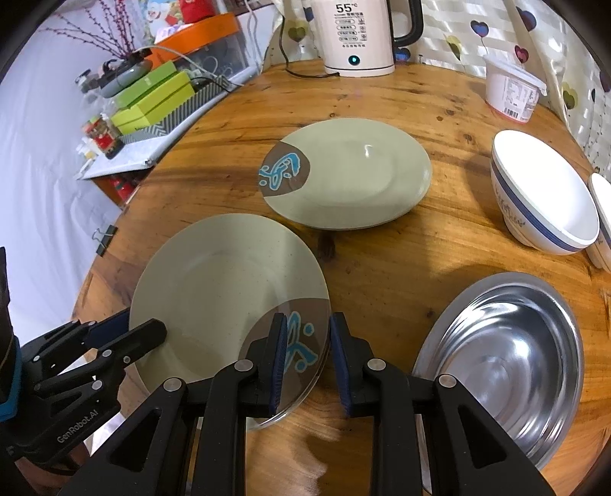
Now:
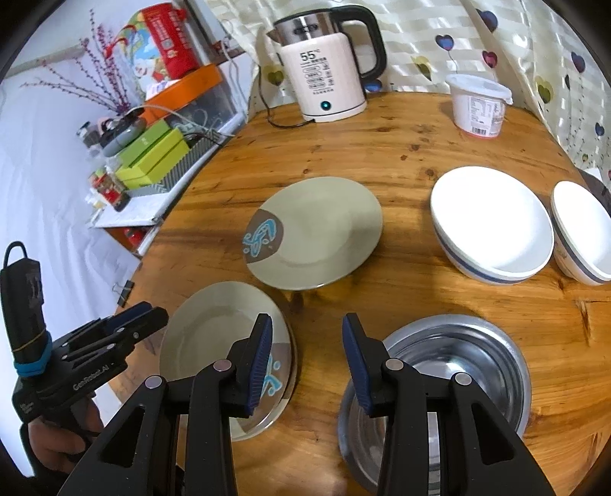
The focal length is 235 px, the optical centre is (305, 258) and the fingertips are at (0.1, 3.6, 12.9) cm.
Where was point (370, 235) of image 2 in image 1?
[416, 183]
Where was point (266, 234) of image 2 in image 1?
[288, 167]
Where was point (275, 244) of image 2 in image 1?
[299, 179]
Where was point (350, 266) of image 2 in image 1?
[393, 212]
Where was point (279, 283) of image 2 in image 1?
[304, 220]
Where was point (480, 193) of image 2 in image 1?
[532, 159]
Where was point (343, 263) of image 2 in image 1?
[384, 209]
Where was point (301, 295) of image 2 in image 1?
[331, 238]
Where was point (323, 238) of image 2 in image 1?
[358, 179]
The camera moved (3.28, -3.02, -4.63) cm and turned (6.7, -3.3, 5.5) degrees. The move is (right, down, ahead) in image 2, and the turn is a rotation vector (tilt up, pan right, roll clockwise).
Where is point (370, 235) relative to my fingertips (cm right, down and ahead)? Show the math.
In image 1: (416, 183)
Lens distortion: too large to triangulate
Estimated depth ≈ 20.9 cm
Right of the camera ≈ 6.0 cm
Down from the camera ≈ -2.1 cm
From the fingertips = (right, down, depth) - fingertips = (6.0, -2.1, 20.9) - (0.1, 3.6, 12.9) = (5.9, -5.7, 8.0) cm
Between the fingers? no
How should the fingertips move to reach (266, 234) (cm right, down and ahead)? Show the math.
In image 1: (288, 167)
Lens distortion: too large to triangulate
Estimated depth ≈ 26.0 cm
Right of the camera = (x - centre x) * depth / focal length = (266 - 305) * 26.0 / 235 = -4.3 cm
Down from the camera = (y - centre y) * depth / focal length = (234 - 258) * 26.0 / 235 = -2.7 cm
From the fingertips = (right, down, depth) - fingertips = (-4.3, -2.7, 26.0) - (0.1, 3.6, 12.9) = (-4.4, -6.3, 13.1) cm
Between the fingers? no
